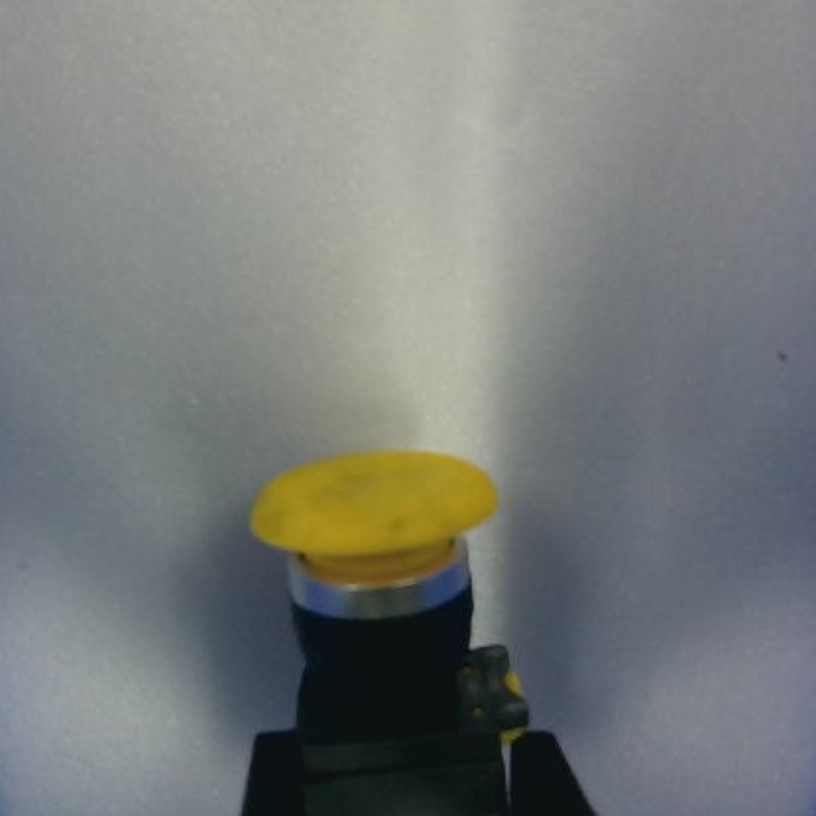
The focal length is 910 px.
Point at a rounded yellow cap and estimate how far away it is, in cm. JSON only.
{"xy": [374, 516], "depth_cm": 14.3}
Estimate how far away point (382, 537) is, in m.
0.140
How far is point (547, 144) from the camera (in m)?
0.152
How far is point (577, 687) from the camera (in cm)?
18.9
